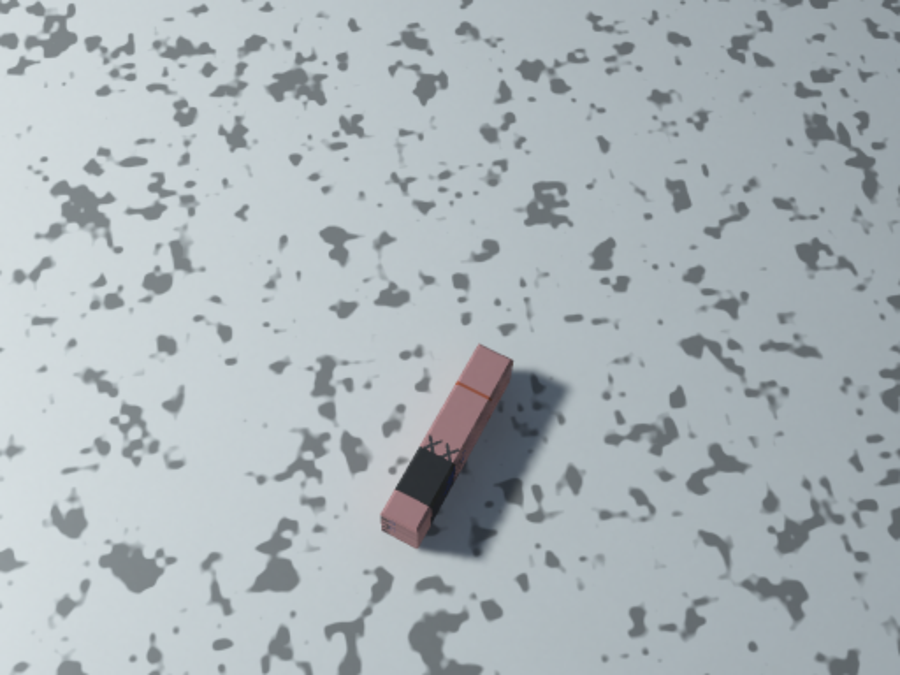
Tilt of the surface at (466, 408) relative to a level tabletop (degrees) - 0 deg
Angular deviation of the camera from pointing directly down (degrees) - 27 deg
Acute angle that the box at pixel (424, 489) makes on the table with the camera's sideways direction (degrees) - 62 deg
